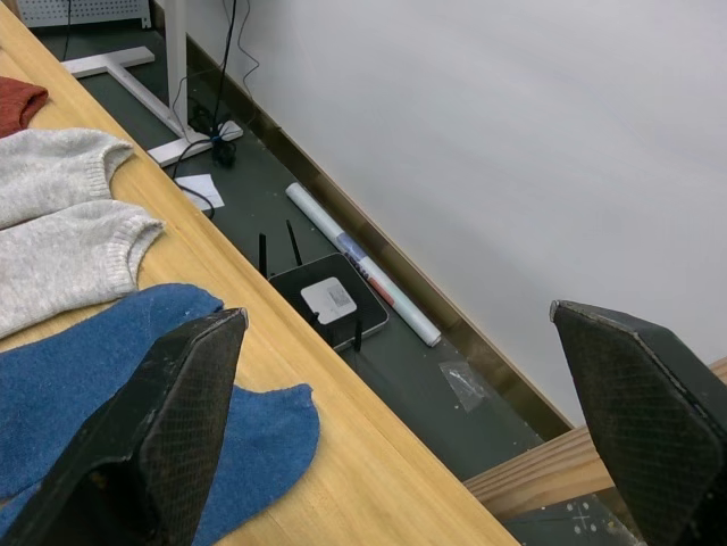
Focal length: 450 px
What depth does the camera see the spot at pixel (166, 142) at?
about 126.5 centimetres
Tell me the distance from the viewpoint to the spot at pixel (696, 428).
about 6.0 centimetres
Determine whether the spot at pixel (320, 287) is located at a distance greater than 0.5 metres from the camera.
yep
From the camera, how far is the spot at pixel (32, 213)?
about 30.8 centimetres
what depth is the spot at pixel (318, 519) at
about 24.8 centimetres
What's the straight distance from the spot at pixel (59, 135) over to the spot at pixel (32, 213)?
about 7.4 centimetres
